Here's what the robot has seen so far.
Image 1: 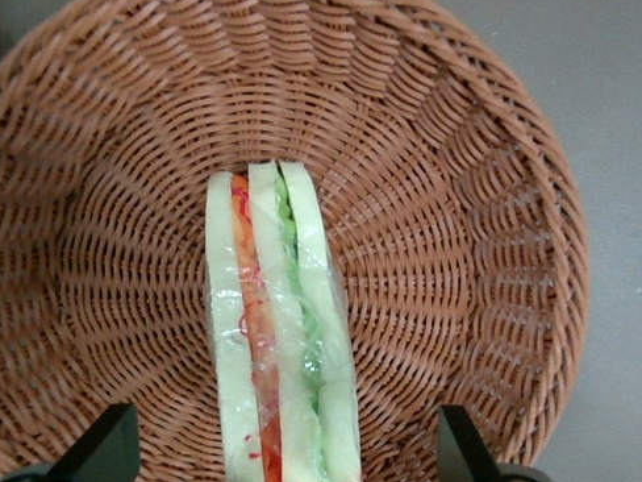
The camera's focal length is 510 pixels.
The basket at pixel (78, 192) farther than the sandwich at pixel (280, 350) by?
7.7 cm

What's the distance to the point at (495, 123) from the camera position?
21.5 cm

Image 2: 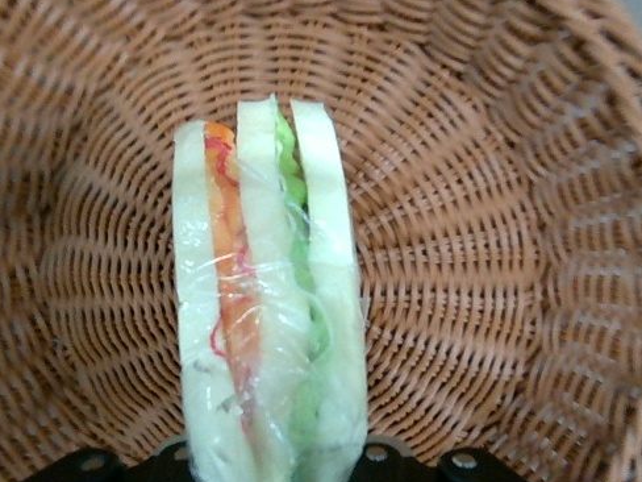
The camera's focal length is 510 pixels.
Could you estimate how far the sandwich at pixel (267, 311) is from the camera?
11.3 cm

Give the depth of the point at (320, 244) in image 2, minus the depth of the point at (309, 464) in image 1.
-4.4 cm

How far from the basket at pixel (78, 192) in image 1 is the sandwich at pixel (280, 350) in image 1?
14.9 cm

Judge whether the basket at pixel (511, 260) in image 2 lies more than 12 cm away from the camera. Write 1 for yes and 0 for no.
1

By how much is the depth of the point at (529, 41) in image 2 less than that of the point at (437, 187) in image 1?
8.9 cm

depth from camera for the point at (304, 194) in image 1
22.8 cm

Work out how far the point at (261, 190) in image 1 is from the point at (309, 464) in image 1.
11.7 cm

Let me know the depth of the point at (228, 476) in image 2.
10.5 cm

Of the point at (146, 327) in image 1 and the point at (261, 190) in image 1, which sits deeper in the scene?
the point at (146, 327) in image 1

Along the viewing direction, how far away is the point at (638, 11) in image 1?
25.9 cm

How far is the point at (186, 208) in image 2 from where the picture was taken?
12.0 cm

